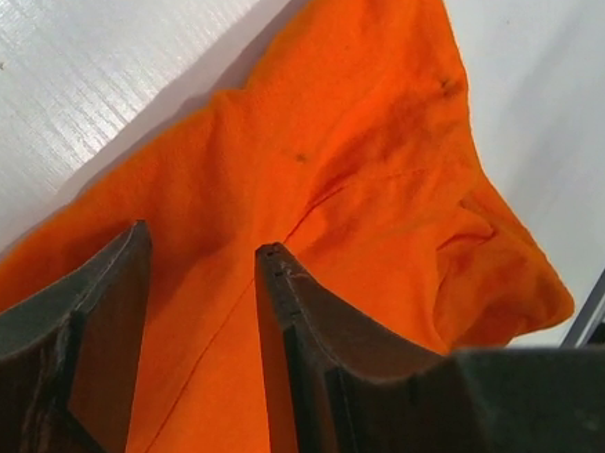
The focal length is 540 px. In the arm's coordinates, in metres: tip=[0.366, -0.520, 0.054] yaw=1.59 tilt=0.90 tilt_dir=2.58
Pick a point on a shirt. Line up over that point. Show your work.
Shirt: at (357, 165)
Where the gripper would land: (181, 244)
Offset right in the image: about 0.068 m
Offset up in the image: about 0.020 m
Image right, in the arm's axes = (cos(yaw), sin(yaw)) = (cos(1.59), sin(1.59)) = (-0.019, 1.000)
Image up, in the arm's axes = (-sin(yaw), cos(yaw)) = (-1.000, -0.019)
Move = offset right * image right + offset up * image up = 0.068 * (-0.019, 1.000) + 0.020 * (-1.000, -0.019) = (-0.021, 0.068) m
New position = tip + move = (0.366, -0.520) + (-0.021, 0.068) = (0.345, -0.452) m
Length of the move = sqrt((-0.021)^2 + 0.068^2) = 0.071 m
Lined up to begin with (within 0.02 m)? 0.071 >= 0.02, so no
